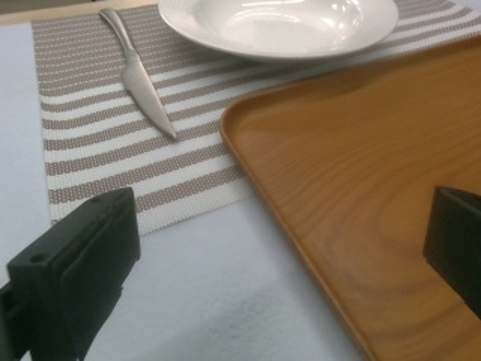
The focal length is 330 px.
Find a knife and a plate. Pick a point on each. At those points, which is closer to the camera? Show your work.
Knife: at (136, 78), depth ≈ 25.8 cm
Plate: at (257, 29), depth ≈ 31.3 cm
Depths: 25.8 < 31.3
Closer to the camera: knife
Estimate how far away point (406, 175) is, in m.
0.195
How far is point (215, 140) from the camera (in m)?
0.217
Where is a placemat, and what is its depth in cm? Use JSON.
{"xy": [108, 152], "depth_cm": 20.7}
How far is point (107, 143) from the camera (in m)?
0.213
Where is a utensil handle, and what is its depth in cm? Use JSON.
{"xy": [108, 14], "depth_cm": 33.8}
